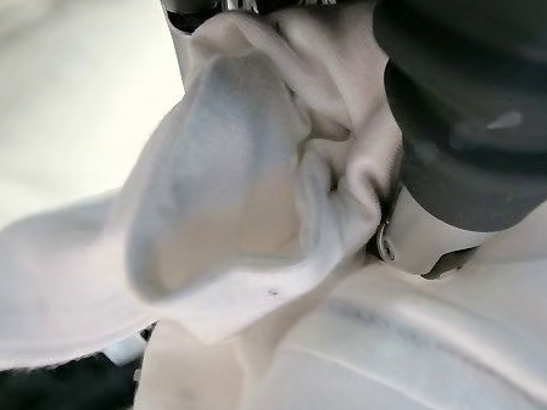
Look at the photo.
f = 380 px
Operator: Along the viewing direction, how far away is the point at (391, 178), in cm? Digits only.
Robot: 6.8
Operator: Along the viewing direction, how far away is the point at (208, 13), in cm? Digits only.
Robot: 7.0
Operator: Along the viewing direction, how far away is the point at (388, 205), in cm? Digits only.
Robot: 7.1
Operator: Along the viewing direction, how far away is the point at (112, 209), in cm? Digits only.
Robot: 7.6
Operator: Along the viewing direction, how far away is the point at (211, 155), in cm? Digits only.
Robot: 6.9
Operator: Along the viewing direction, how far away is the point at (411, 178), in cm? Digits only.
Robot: 6.1
